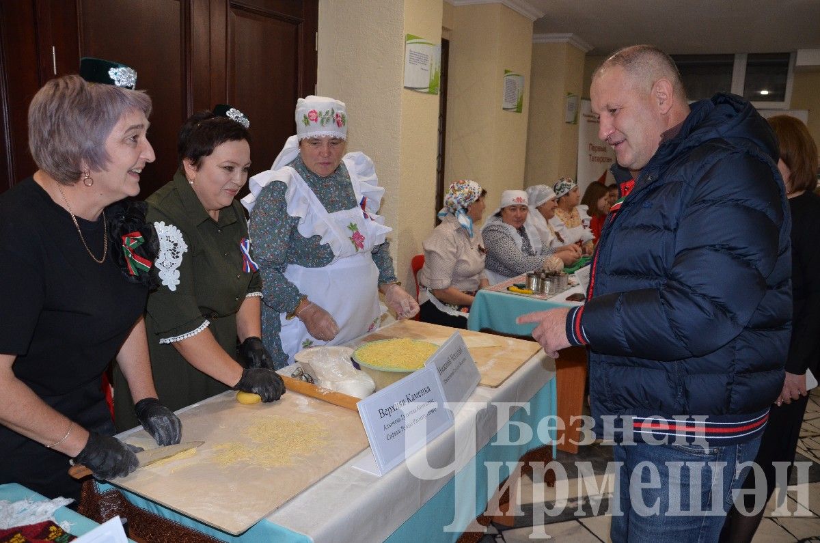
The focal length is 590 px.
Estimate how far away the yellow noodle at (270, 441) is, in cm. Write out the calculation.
Edge pixels: (214, 445), (326, 444)
Physical size ≈ 23.7 cm
Size in the image = sqrt((326 - 214)^2 + (445 - 444)^2) = 112 px
Depth = focal length * physical size / size in the image = 590 * 23.7 / 112 = 124.8 cm
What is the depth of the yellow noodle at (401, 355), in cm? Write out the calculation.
Edge pixels: (353, 353), (434, 353)
Physical size ≈ 22.9 cm
Size in the image = 434 - 353 = 81 px
Depth = focal length * physical size / size in the image = 590 * 22.9 / 81 = 166.8 cm
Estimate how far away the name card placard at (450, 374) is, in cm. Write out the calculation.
Edge pixels: (441, 345), (467, 400)
Physical size ≈ 15.7 cm
Size in the image = sqrt((467 - 441)^2 + (400 - 345)^2) = 61 px
Depth = focal length * physical size / size in the image = 590 * 15.7 / 61 = 151.9 cm
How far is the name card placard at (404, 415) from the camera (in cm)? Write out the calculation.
Edge pixels: (362, 466), (449, 421)
Physical size ≈ 20.8 cm
Size in the image = sqrt((449 - 362)^2 + (466 - 421)^2) = 98 px
Depth = focal length * physical size / size in the image = 590 * 20.8 / 98 = 125.2 cm
